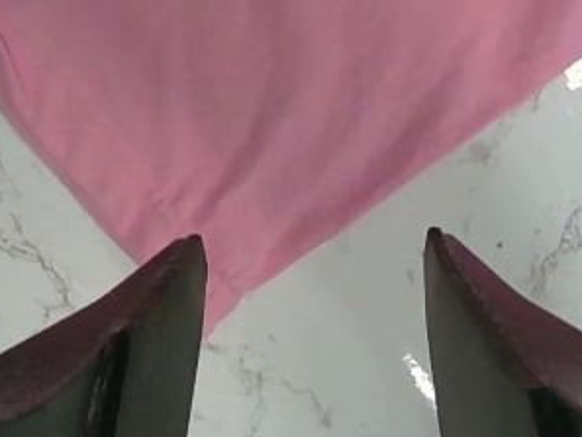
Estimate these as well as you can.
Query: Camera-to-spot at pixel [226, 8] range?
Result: The spot at pixel [226, 8] sits about 9.2 inches away.
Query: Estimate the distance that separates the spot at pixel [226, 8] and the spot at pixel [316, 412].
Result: approx 6.4 inches
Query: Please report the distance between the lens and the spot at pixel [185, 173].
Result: Maybe 10.1 inches.
